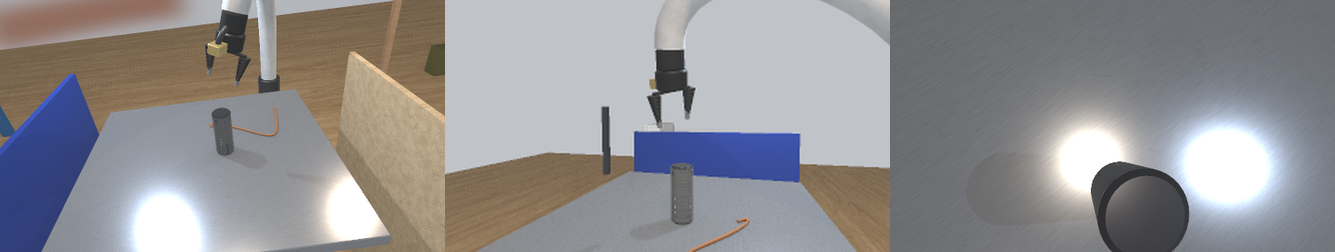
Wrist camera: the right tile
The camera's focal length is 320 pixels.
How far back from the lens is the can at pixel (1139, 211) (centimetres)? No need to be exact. 18 centimetres
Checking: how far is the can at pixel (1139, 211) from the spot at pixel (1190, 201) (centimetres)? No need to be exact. 16 centimetres
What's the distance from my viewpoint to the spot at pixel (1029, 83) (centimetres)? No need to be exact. 31 centimetres
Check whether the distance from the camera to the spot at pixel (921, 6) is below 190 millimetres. no
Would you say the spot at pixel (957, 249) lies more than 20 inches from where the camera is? no
